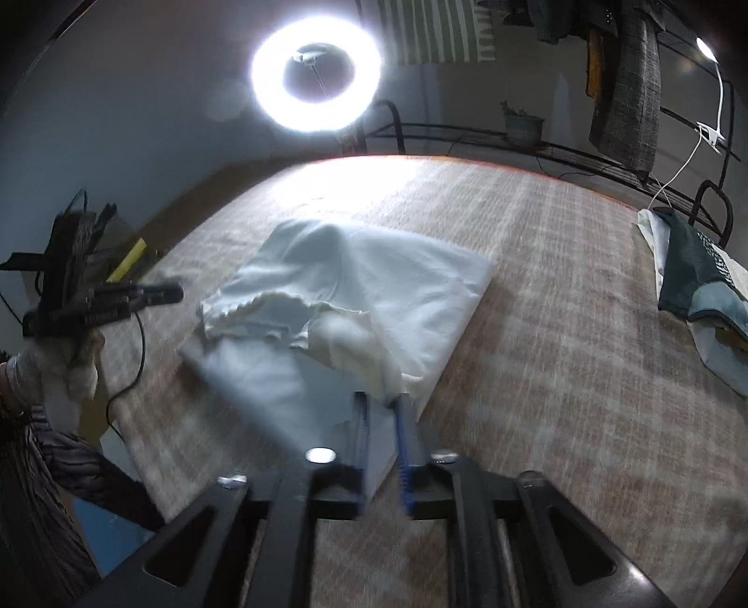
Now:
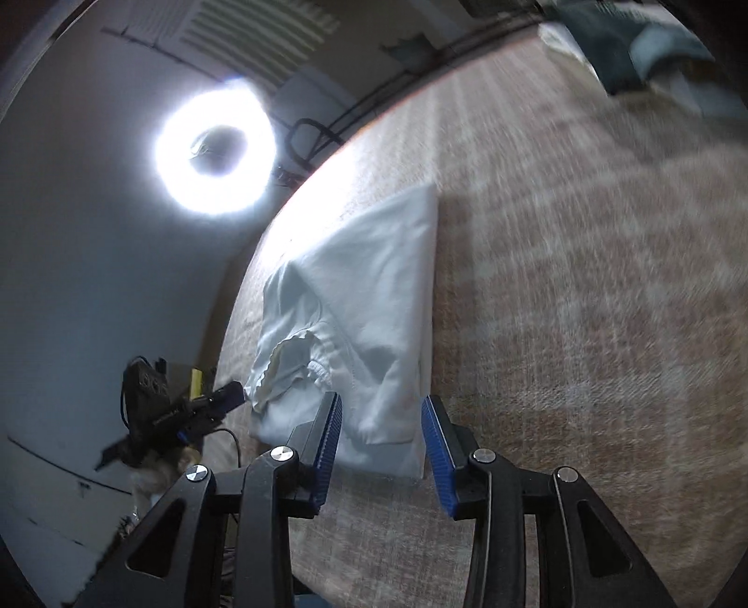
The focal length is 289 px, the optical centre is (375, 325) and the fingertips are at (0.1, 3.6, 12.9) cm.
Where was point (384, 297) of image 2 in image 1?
[420, 321]
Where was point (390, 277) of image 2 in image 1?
[433, 311]
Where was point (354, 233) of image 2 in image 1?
[413, 250]
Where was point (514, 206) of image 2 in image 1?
[546, 333]
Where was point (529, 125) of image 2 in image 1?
[589, 279]
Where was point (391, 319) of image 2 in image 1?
[421, 342]
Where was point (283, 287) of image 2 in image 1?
[304, 240]
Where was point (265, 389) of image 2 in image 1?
[229, 322]
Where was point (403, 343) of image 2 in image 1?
[426, 367]
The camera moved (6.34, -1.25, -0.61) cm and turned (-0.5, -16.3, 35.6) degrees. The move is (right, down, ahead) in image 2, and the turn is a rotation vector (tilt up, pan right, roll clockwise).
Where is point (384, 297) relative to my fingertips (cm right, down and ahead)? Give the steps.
In image 1: (420, 321)
Lens distortion: small
Corrected for the turn = (420, 321) rotated by (0.5, 16.3, -35.6) degrees = (492, 264)
Parallax in x = 492 - 384 = 108 px
Pixels from centre = 492 - 375 = 117 px
Depth = (focal length · move right - pixels from centre · move ahead) / parallax = (289 · 6.34 - 117 · (-0.61)) / 108 = (1832.26 - (-71.37)) / 108 = 1903.63 / 108 = 17.6 cm
Right of the camera = (x - centre x) · depth / focal length = (384 - 375) · 17.6 / 289 = 0.5 cm
Down from the camera = (y - centre y) · depth / focal length = (297 - 325) · 17.6 / 289 = -1.7 cm
From the fingertips = (right, down, depth) - fingertips = (0.5, -1.7, 17.6) - (0.1, 3.6, 12.9) = (0.4, -5.3, 4.7) cm
If I closed now, would that point be between the fingertips? no
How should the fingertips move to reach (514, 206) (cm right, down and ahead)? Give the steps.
In image 1: (546, 333)
Lens distortion: noticeable, but triangulation still works here
Corrected for the turn = (546, 333) rotated by (0.5, 16.3, -35.6) degrees = (640, 177)
Parallax in x = 640 - 514 = 126 px
Pixels from centre = 640 - 375 = 265 px
Depth = (focal length · move right - pixels from centre · move ahead) / parallax = (289 · 6.34 - 265 · (-0.61)) / 126 = (1832.26 - (-161.65)) / 126 = 1993.91 / 126 = 15.8 cm
Right of the camera ≈ 8.9 cm
Down from the camera ≈ -7.6 cm
From the fingertips = (right, down, depth) - fingertips = (8.9, -7.6, 15.8) - (0.1, 3.6, 12.9) = (8.8, -11.2, 2.9) cm
If I closed now, would that point be between the fingertips? no
